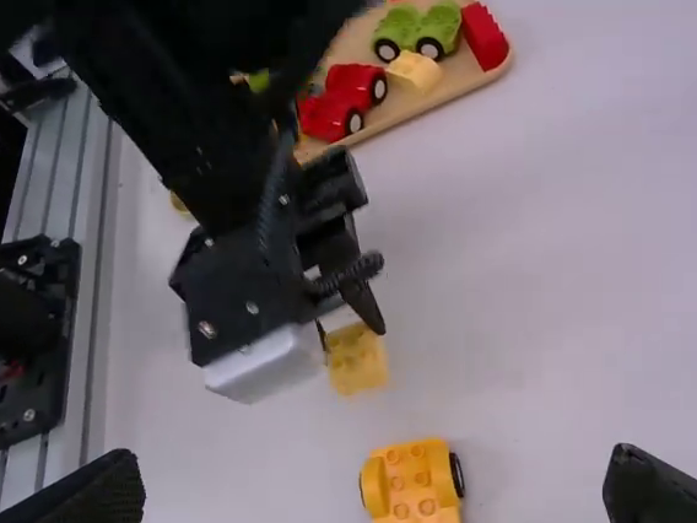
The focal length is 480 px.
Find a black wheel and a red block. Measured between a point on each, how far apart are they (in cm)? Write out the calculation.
Black wheel: at (431, 47), depth ~ 47.8 cm
Red block: at (487, 43), depth ~ 43.7 cm
Offset in the image plane ~ 5.0 cm
Depth offset = 47.8 - 43.7 = 4.1 cm
Total distance = sqrt(offset in the image plane**2 + depth offset**2) = sqrt(5.0**2 + 4.1**2) = 6.5 cm
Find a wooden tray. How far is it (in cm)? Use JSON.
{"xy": [463, 76], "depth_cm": 46.7}
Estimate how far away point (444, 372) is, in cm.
33.8
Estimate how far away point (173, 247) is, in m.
0.493
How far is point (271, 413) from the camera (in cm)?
36.8
